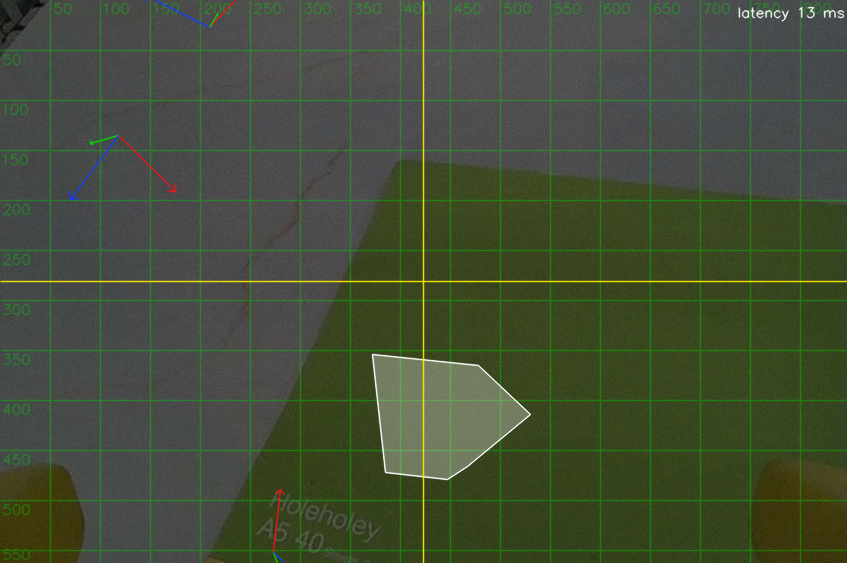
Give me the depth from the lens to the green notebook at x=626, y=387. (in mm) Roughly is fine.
The green notebook at x=626, y=387 has a depth from the camera of 177mm.

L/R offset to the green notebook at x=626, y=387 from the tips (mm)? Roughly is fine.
To be in line with the green notebook at x=626, y=387, the fingertips should slide 57mm to the right.

